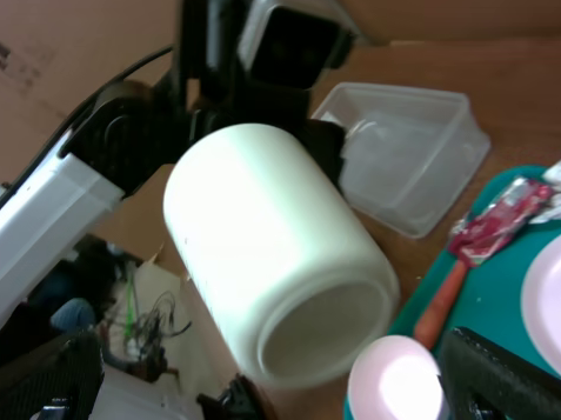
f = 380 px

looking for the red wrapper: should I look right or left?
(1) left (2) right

2

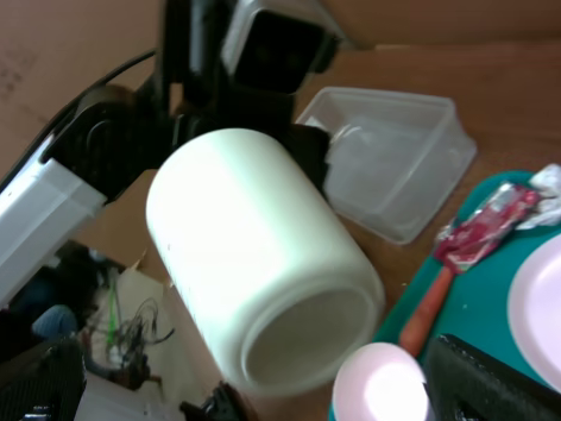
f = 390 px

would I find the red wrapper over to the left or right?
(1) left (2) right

2

